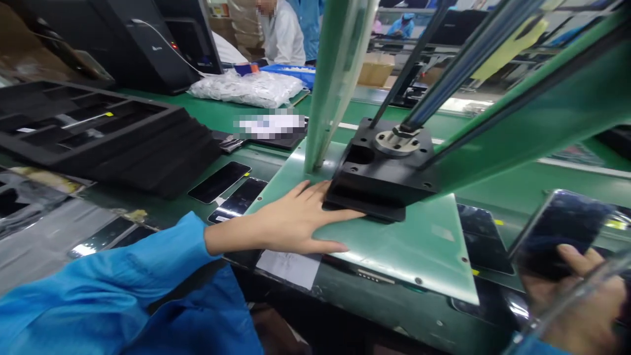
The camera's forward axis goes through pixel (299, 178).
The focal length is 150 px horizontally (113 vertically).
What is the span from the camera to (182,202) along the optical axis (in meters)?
0.362

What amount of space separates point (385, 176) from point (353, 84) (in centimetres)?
14.3

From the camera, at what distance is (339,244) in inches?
7.34

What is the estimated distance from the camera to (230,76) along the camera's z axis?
30.72 inches

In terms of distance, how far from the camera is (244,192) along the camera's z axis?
382 mm

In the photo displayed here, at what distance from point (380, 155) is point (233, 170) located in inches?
14.44

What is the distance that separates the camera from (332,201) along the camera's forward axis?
8.51 inches

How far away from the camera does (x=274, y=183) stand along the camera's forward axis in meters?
0.268

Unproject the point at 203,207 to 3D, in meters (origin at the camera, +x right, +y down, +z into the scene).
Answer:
(-0.221, 0.090, 0.355)

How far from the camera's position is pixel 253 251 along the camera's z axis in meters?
0.292

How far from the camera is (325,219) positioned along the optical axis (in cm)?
19.9

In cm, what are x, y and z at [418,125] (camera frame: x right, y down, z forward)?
(12.0, -6.9, 15.3)

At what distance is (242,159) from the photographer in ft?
1.482

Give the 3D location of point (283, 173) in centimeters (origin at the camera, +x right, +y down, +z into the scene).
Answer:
(-2.9, -1.2, 28.4)
